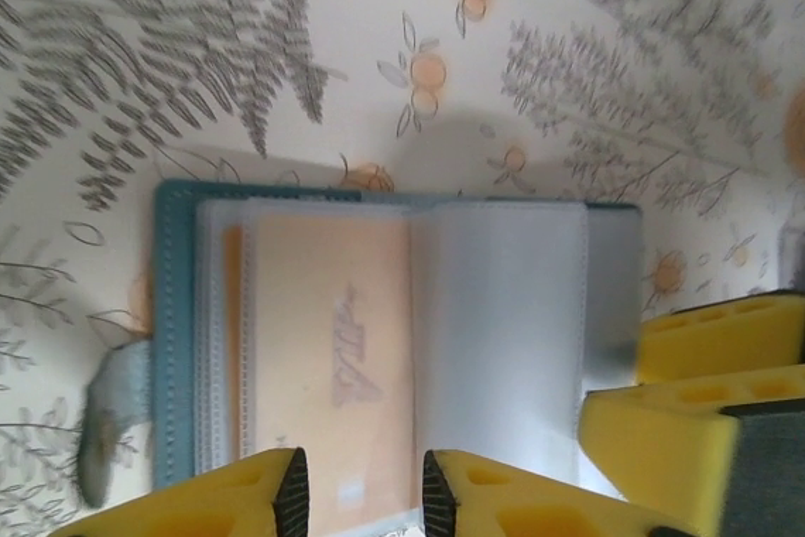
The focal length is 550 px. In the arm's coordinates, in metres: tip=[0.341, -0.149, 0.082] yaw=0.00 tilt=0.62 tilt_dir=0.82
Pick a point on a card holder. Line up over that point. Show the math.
Card holder: pixel (326, 342)
Spot straight below the gripper: (278, 405)
Error right in the image ≈ 0.013 m
Error up in the image ≈ 0.015 m
Image right, in the arm's axes = (cos(yaw), sin(yaw)) = (cos(0.00), sin(0.00)) = (1.000, 0.000)
Image up, in the arm's axes = (-sin(yaw), cos(yaw)) = (0.000, 1.000)
Move = error right · image right + error up · image up = 0.013 · (1.000, 0.000) + 0.015 · (0.000, 1.000) = (0.013, 0.015) m
Target = tip + move = (0.341, -0.149) + (0.013, 0.015) = (0.354, -0.134) m
Distance to move = √(0.013² + 0.015²) = 0.01985 m
Lined up before the move (within 0.02 m)? 0.01985 < 0.02, so yes
